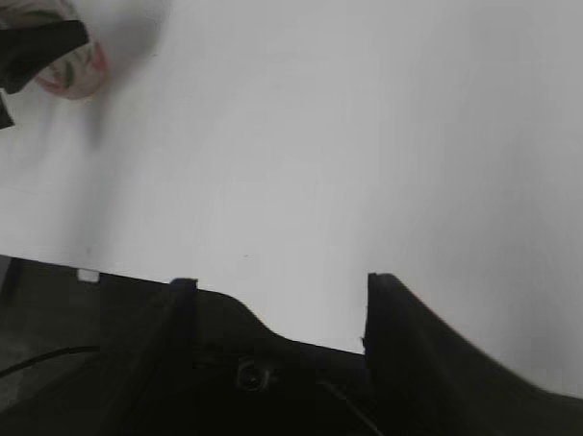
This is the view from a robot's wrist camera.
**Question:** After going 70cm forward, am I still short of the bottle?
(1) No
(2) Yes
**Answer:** 1

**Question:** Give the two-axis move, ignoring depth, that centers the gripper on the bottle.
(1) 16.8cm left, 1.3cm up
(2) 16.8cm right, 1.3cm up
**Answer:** 1

